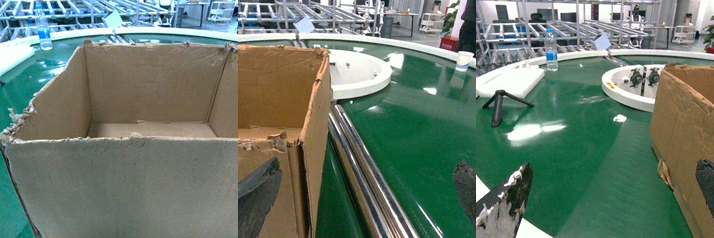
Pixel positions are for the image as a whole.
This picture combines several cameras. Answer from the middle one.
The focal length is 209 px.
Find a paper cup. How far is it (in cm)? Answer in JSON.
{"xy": [462, 59], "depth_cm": 101.7}
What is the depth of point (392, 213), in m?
0.335
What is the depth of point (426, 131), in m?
0.552
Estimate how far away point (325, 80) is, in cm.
31.8
